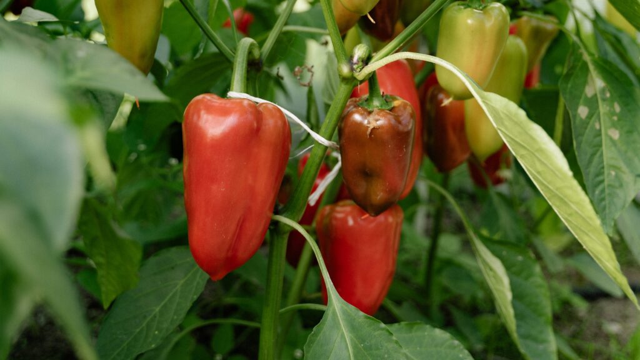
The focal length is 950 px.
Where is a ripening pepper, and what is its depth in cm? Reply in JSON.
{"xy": [227, 179], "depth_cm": 58.2}
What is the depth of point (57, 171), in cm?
34.6
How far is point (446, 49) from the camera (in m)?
0.638
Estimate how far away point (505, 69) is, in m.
0.707
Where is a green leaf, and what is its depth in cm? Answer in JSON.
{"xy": [109, 252], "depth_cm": 68.4}
